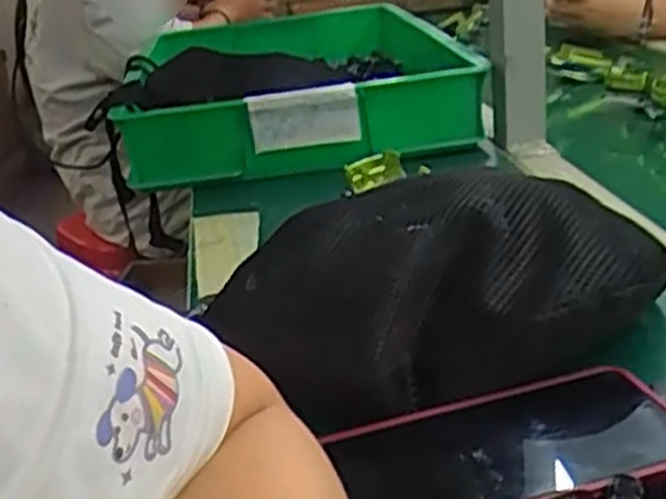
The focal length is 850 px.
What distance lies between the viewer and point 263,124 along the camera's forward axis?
767 millimetres

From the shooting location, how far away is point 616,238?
0.459 metres

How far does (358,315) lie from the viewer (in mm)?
442

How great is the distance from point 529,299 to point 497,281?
1.9 cm

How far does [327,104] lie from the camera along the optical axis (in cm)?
75.1

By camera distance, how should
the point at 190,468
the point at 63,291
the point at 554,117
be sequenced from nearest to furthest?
1. the point at 63,291
2. the point at 190,468
3. the point at 554,117

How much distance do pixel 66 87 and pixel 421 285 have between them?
40.25 inches

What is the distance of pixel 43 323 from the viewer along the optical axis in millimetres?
239

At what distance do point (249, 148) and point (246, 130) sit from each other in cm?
2.0

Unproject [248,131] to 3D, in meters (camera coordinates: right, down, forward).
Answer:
(-0.077, -0.107, 0.772)

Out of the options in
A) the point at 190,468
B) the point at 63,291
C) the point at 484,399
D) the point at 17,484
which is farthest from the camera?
the point at 484,399

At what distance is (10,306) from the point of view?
0.229m

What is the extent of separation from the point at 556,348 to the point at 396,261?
91 millimetres

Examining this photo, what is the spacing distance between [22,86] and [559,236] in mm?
1200

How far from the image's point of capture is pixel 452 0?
1.513m

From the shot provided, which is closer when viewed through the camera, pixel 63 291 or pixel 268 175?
pixel 63 291

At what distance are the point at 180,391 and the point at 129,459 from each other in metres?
0.029

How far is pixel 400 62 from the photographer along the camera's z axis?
106.9 cm

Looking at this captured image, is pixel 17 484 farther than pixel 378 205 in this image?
No

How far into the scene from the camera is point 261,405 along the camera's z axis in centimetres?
32.5

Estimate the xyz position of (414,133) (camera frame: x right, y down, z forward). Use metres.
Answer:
(0.077, -0.110, 0.813)

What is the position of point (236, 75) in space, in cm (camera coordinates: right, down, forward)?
(-10.0, -18.1, 88.2)

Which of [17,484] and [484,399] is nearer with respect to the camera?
[17,484]
